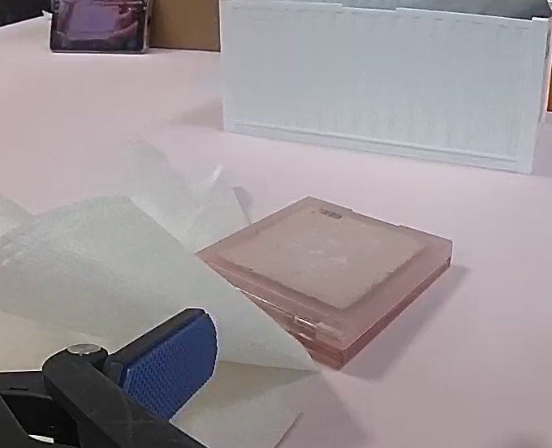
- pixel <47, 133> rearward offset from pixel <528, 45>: 14.0 centimetres
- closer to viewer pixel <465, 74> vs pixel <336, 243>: pixel <336, 243>
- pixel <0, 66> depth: 69.2 centimetres
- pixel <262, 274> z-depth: 23.4 centimetres
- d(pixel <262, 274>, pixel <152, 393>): 12.9 centimetres
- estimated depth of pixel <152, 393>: 10.7 centimetres
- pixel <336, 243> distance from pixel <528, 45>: 16.5 centimetres
